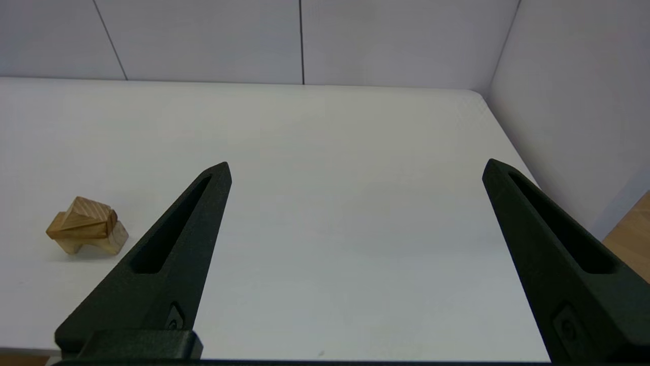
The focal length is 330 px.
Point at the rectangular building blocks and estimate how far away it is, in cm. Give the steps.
Pixel: (61, 230)
Opposite edges: (67, 210), (115, 254)
Size in pixels = √((115 − 67)² + (254 − 210)²) = 65 px
Actual size ≈ 6.8 cm
Depth = focal length × actual size / size in pixels = 330 × 6.8 / 65 = 34.5 cm
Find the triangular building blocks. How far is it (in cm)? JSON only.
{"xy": [87, 214], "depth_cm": 35.3}
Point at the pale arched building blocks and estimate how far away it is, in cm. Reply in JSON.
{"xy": [109, 243], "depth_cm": 36.1}
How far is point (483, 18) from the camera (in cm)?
60.0
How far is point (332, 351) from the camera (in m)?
0.29
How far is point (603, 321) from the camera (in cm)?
6.7
